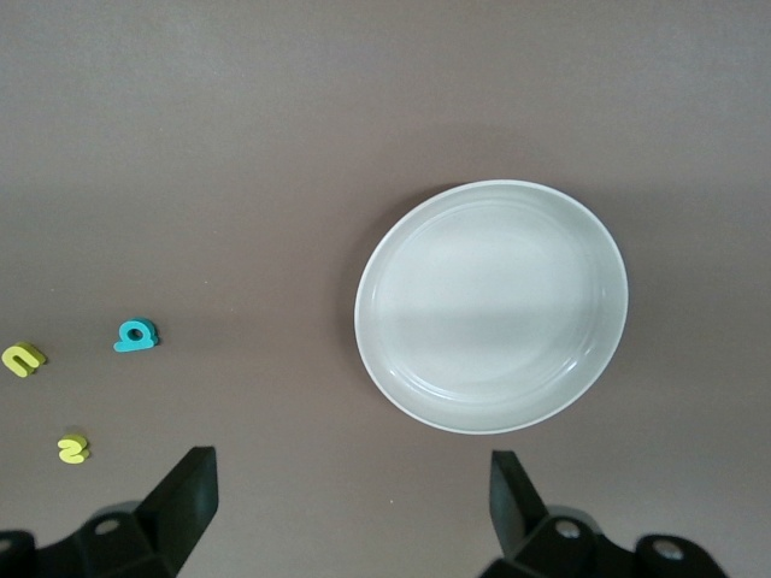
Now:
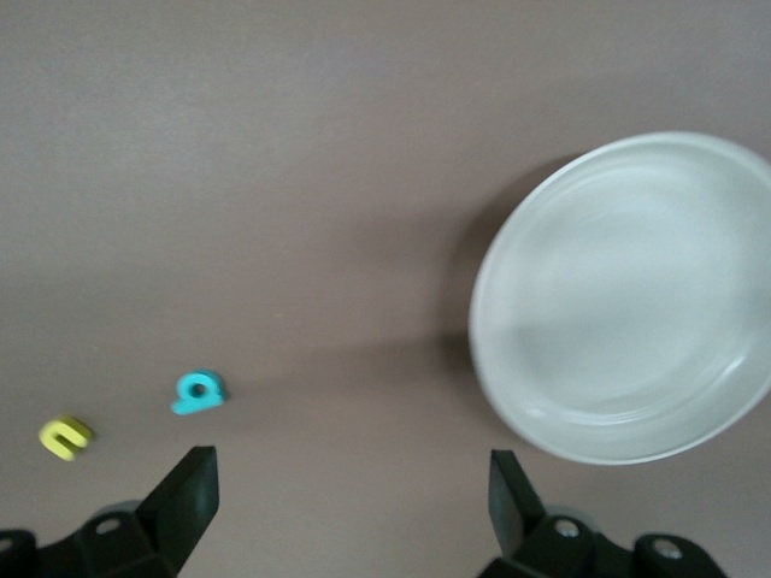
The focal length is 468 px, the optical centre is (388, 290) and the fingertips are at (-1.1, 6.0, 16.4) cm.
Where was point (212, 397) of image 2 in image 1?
[147, 341]
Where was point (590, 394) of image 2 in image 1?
[453, 377]
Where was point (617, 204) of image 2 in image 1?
[486, 227]
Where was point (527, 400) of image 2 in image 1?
[399, 377]
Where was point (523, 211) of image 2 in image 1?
[401, 225]
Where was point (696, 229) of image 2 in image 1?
[551, 255]
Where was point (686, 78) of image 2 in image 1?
[551, 134]
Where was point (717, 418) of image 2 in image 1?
[553, 404]
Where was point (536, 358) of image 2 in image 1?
[409, 345]
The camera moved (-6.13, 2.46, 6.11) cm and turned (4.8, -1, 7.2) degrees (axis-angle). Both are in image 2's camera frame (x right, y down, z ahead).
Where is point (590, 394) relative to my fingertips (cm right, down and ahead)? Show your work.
In image 1: (453, 377)
Lens distortion: small
With the camera's turn undone = (453, 377) rotated by (-4.8, 1, -7.2) degrees = (476, 409)
Parallax in x = 476 - 590 = -114 px
Pixels from centre = 476 - 388 = 88 px
Depth = (focal length * move right - pixels from centre * move ahead) / parallax = (468 * (-6.13) - 88 * 6.11) / (-114) = (-2868.84 - 537.68) / (-114) = -3406.52 / (-114) = 29.9 cm
Right of the camera = (x - centre x) * depth / focal length = (590 - 388) * 29.9 / 468 = 12.9 cm
Down from the camera = (y - centre y) * depth / focal length = (394 - 290) * 29.9 / 468 = 6.6 cm
From the fingertips = (right, down, depth) - fingertips = (12.9, 6.6, 29.9) - (-1.1, 6.0, 16.4) = (14.0, 0.6, 13.5) cm
Between the fingers? no
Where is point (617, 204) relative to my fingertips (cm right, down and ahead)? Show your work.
In image 1: (486, 227)
Lens distortion: small
With the camera's turn undone = (486, 227) rotated by (-4.8, 1, -7.2) degrees = (487, 254)
Parallax in x = 487 - 617 = -130 px
Pixels from centre = 487 - 388 = 99 px
Depth = (focal length * move right - pixels from centre * move ahead) / parallax = (468 * (-6.13) - 99 * 6.11) / (-130) = (-2868.84 - 604.89) / (-130) = -3473.73 / (-130) = 26.7 cm
Right of the camera = (x - centre x) * depth / focal length = (617 - 388) * 26.7 / 468 = 13.1 cm
Down from the camera = (y - centre y) * depth / focal length = (204 - 290) * 26.7 / 468 = -4.9 cm
From the fingertips = (right, down, depth) - fingertips = (13.1, -4.9, 26.7) - (-1.1, 6.0, 16.4) = (14.2, -10.9, 10.3) cm
Between the fingers? no
